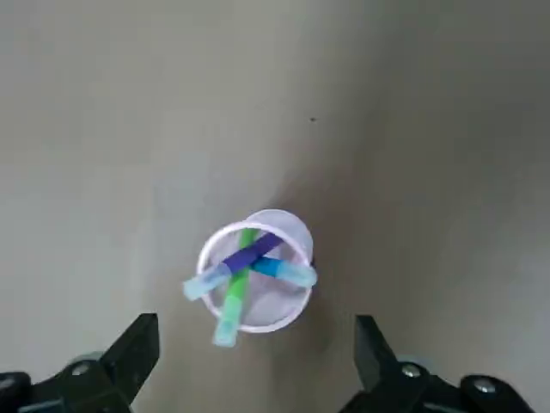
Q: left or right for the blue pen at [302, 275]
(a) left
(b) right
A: (b)
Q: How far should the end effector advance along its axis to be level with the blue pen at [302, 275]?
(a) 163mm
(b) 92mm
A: (b)
